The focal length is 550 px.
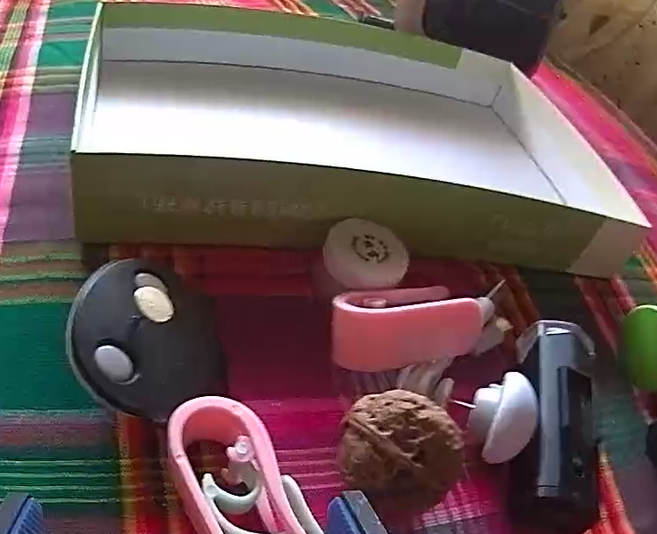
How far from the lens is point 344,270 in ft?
0.543

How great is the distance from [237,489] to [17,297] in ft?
0.288

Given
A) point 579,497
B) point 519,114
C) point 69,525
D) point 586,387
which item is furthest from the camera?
point 519,114

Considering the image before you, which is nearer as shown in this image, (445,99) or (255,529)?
(255,529)

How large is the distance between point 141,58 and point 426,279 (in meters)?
0.182

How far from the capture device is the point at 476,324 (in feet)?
0.536

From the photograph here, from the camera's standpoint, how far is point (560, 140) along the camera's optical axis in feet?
0.923

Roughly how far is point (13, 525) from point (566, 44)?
76.8 centimetres

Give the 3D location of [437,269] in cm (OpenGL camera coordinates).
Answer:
(4.1, 0.0, -20.6)

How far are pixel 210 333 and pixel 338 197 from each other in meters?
0.062

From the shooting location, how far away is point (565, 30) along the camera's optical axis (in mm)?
640

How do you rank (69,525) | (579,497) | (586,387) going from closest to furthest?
(69,525) → (579,497) → (586,387)

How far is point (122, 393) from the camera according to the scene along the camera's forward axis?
11.7 cm

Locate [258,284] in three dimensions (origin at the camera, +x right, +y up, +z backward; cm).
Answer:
(-2.2, -0.6, -17.3)

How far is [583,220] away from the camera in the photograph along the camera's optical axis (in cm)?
21.0

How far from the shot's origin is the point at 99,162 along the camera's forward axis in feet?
0.469

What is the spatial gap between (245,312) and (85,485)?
2.78 inches

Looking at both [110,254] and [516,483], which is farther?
[110,254]

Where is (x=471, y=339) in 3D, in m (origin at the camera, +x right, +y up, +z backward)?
(0.044, -0.020, -0.164)

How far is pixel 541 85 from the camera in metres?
0.443

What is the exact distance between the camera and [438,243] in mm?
203

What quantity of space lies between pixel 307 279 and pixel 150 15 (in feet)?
0.543

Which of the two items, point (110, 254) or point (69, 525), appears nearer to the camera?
point (69, 525)
